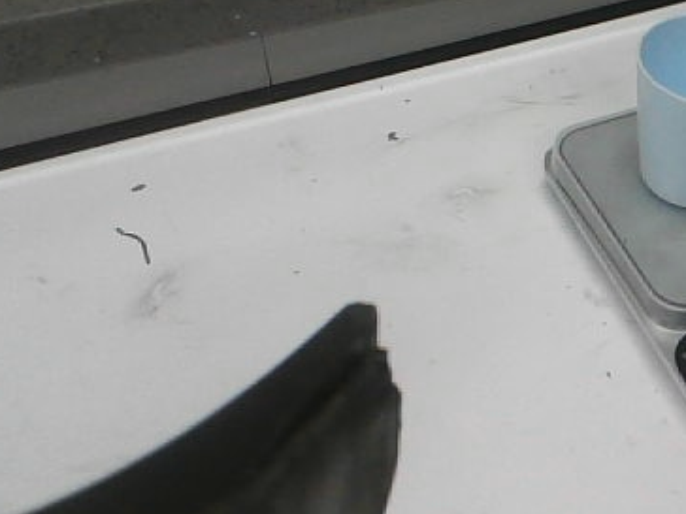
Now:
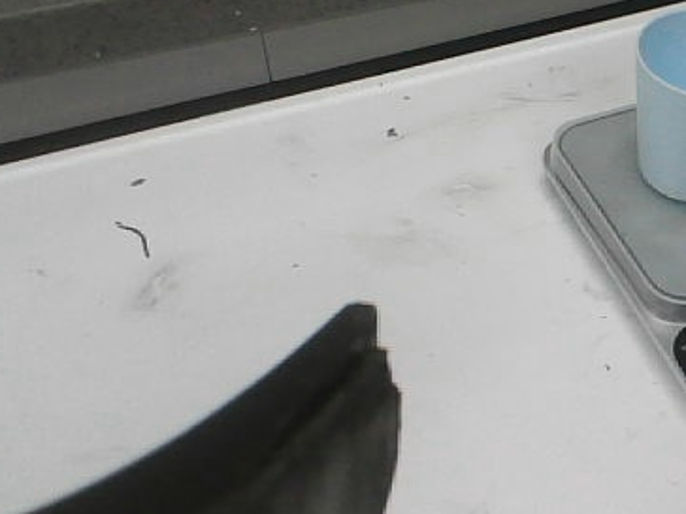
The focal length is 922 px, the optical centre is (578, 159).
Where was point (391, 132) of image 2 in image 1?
[392, 136]
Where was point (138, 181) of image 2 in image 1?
[138, 187]
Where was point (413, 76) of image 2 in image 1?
[414, 78]
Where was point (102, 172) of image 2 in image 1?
[103, 177]
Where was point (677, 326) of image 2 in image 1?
[678, 334]
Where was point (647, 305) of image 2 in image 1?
[647, 312]
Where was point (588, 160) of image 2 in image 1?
[589, 165]
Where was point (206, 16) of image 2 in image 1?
[205, 20]
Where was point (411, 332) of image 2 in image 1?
[412, 338]
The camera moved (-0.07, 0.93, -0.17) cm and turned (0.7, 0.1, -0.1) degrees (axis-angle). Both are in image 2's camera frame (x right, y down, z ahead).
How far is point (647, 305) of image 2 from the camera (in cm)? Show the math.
In image 1: (647, 312)
Lens distortion: small
Corrected for the turn = (647, 312) rotated by (-0.7, -0.1, 0.1) degrees = (645, 324)
Parallax in y = 324 - 305 = 19 px
Pixels from centre = 324 - 159 = 165 px
Depth = (focal length * move down - pixels from centre * move ahead) / parallax = (922 * 0.93 - 165 * (-0.17)) / 19 = (857.46 - (-28.05)) / 19 = 885.51 / 19 = 46.6 cm
